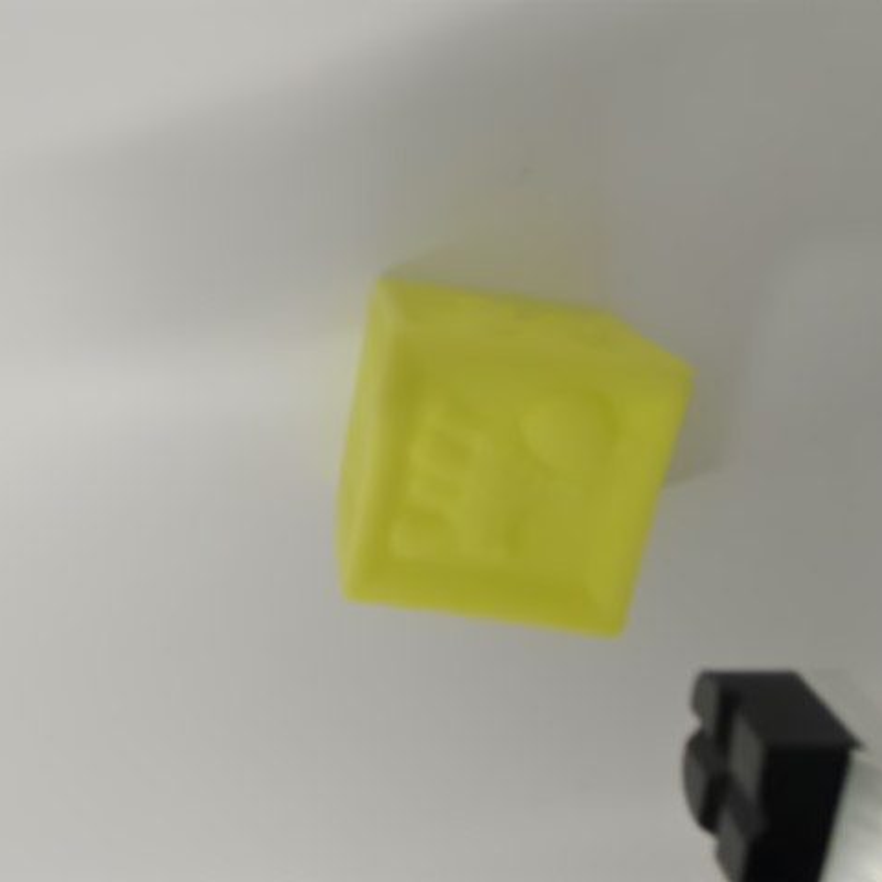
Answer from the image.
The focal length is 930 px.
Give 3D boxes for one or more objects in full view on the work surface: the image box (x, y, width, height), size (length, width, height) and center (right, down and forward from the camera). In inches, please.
- yellow cube block: [338, 281, 353, 353]; [2.1, 2.1, 2.2]; [0.3, 0.0, 7.5] in

